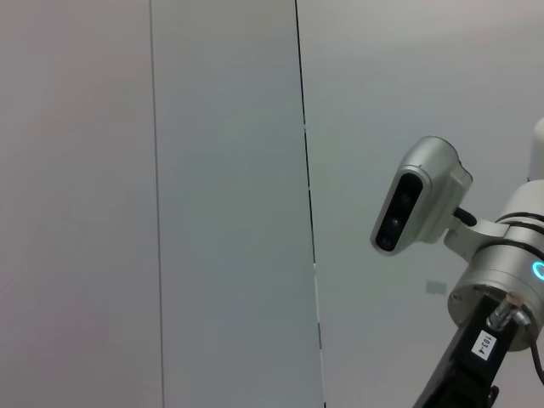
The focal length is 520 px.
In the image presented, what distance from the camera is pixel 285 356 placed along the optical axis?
77.2cm

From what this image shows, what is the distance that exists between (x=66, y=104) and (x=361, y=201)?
533 mm

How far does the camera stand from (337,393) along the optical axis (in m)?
0.871

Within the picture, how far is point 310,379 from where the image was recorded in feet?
2.743

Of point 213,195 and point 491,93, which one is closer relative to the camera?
point 213,195

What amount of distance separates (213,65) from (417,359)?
0.540m

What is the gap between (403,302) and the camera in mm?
829

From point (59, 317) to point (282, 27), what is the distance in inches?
25.85

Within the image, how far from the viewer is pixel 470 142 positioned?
31.31 inches

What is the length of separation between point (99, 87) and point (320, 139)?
48.1cm

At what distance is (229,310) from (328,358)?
0.300m

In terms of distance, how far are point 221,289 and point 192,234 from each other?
0.087 meters

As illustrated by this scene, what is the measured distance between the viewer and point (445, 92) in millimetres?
816

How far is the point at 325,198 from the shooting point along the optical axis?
2.959ft

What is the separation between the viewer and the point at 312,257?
90.0cm

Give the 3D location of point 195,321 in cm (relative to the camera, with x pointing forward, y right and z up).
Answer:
(59.3, -8.0, -13.2)

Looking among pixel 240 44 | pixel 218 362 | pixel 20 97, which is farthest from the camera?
pixel 240 44

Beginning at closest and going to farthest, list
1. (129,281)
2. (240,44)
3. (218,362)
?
(129,281), (218,362), (240,44)

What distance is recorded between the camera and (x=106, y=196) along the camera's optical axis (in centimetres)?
49.4

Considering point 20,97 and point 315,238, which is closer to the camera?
point 20,97

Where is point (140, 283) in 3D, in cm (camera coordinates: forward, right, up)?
(52.1, -12.6, -7.8)

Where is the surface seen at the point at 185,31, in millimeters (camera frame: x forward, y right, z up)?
(647, -100, 218)

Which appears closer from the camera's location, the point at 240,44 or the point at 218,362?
the point at 218,362
